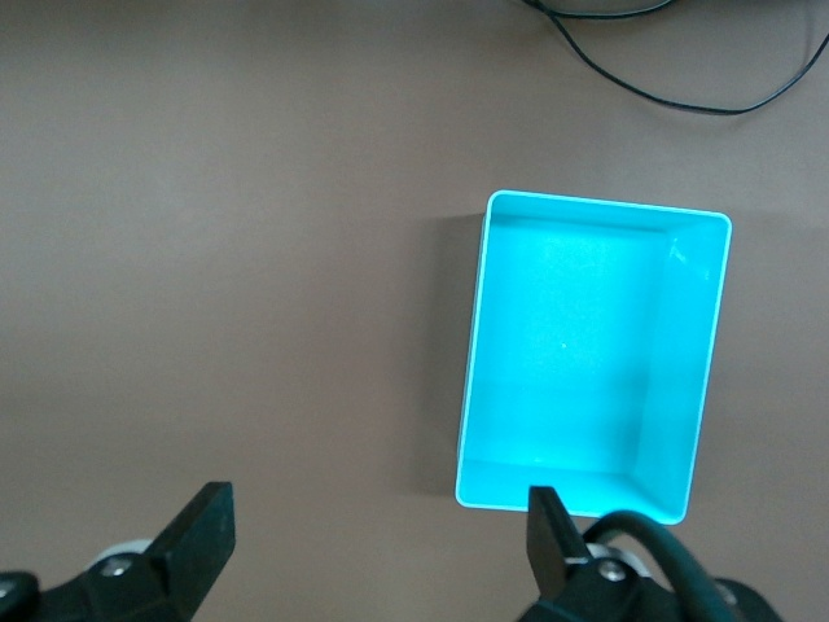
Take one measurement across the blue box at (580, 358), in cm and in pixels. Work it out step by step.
Actual size ≈ 25.0 cm
Edge pixels: (471, 346), (708, 372)
Size in pixels = √((708 - 471)² + (372 - 346)²) = 238 px
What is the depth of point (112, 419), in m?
0.605
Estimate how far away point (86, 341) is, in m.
0.595
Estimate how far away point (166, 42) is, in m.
0.562
